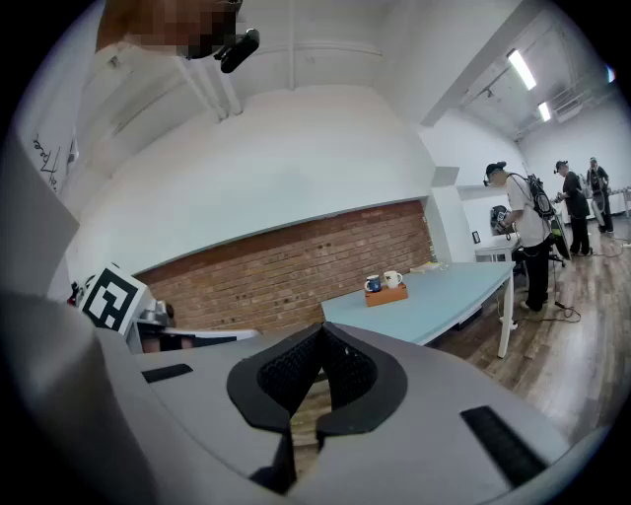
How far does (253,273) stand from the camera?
1.16 m

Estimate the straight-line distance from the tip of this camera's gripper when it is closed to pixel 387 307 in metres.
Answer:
0.78

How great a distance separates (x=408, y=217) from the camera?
4.356 ft

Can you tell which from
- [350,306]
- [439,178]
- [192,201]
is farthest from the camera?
[439,178]

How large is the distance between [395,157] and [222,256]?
6.001 ft

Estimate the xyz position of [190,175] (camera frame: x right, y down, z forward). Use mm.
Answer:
(-1200, -704, 1017)

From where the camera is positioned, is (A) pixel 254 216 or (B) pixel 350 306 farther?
(A) pixel 254 216

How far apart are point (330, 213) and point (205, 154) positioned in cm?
132.3

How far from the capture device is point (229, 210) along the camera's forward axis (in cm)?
103.3

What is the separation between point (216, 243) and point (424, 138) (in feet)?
6.73

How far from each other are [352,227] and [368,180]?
0.42 metres

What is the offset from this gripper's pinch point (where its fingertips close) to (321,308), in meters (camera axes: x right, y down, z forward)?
(0.007, 0.410, 1.079)

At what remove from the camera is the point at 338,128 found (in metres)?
1.19

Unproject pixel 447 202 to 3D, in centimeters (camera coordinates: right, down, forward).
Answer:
(123.0, -48.4, 117.9)

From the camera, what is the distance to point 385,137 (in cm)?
123.0

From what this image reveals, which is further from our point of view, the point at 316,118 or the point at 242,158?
the point at 316,118

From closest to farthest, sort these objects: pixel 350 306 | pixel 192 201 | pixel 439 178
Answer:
pixel 350 306, pixel 192 201, pixel 439 178

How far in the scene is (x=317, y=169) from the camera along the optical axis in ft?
3.70

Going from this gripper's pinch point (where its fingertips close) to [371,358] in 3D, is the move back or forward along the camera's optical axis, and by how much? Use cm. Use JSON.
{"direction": "back", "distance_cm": 4.6}

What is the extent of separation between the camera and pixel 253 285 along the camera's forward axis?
114.7cm

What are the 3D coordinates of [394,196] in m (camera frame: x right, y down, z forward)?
(0.630, -0.477, 1.179)

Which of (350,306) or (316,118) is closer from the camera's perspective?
(350,306)

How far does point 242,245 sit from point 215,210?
13.98 inches

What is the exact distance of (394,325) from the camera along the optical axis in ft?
1.83

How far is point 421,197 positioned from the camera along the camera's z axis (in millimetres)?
1249

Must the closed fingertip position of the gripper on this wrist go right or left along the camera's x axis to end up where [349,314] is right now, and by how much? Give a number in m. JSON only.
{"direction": "right", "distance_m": 0.164}

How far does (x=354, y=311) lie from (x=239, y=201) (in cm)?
113.4
